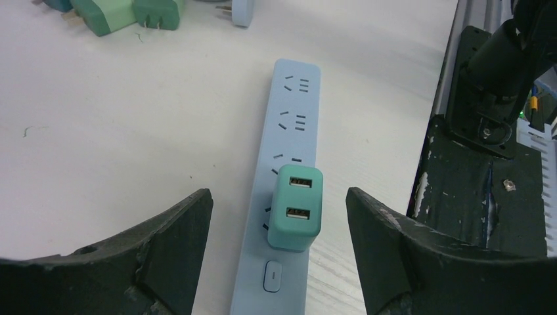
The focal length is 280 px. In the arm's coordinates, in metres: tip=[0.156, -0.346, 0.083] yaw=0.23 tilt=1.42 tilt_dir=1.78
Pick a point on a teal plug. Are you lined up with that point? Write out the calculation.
Teal plug: pixel (295, 222)
Going straight down, the gripper lands at: (278, 195)
Gap right in the picture ≈ 0.009 m
Gap up in the picture ≈ -0.014 m
Picture right, in the arm's axes = (cos(yaw), sin(yaw)) = (cos(0.23), sin(0.23)) = (0.974, 0.228)
Picture up, in the arm's axes = (-sin(yaw), cos(yaw)) = (-0.228, 0.974)
Move = gap right × picture right + gap up × picture up = 0.009 × (0.974, 0.228) + (-0.014) × (-0.228, 0.974) = (0.012, -0.012) m
Goal = tip + move = (0.156, -0.346) + (0.012, -0.012) = (0.168, -0.358) m
Distance to move = √(0.012² + (-0.012)²) = 0.017 m
Lined up (within 0.02 m)? 0.017 < 0.02, so yes
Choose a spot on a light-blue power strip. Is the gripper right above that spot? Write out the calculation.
Light-blue power strip: pixel (289, 141)
Going straight down, the gripper lands at: (278, 195)
Gap right in the picture ≈ 0.013 m
Gap up in the picture ≈ 0.065 m
Picture right, in the arm's axes = (cos(yaw), sin(yaw)) = (cos(0.23), sin(0.23)) = (0.974, 0.228)
Picture up, in the arm's axes = (-sin(yaw), cos(yaw)) = (-0.228, 0.974)
Move = gap right × picture right + gap up × picture up = 0.013 × (0.974, 0.228) + 0.065 × (-0.228, 0.974) = (-0.002, 0.066) m
Goal = tip + move = (0.156, -0.346) + (-0.002, 0.066) = (0.154, -0.280) m
Distance to move = √((-0.002)² + 0.066²) = 0.066 m
Lined up (within 0.02 m)? 0.066 ≥ 0.02, so no
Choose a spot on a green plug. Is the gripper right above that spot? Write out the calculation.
Green plug: pixel (157, 12)
Going straight down, the gripper lands at: (278, 195)
Gap right in the picture ≈ -0.118 m
Gap up in the picture ≈ 0.214 m
Picture right, in the arm's axes = (cos(yaw), sin(yaw)) = (cos(0.23), sin(0.23)) = (0.974, 0.228)
Picture up, in the arm's axes = (-sin(yaw), cos(yaw)) = (-0.228, 0.974)
Move = gap right × picture right + gap up × picture up = -0.118 × (0.974, 0.228) + 0.214 × (-0.228, 0.974) = (-0.164, 0.182) m
Goal = tip + move = (0.156, -0.346) + (-0.164, 0.182) = (-0.008, -0.164) m
Distance to move = √((-0.164)² + 0.182²) = 0.245 m
Lined up (within 0.02 m)? 0.245 ≥ 0.02, so no
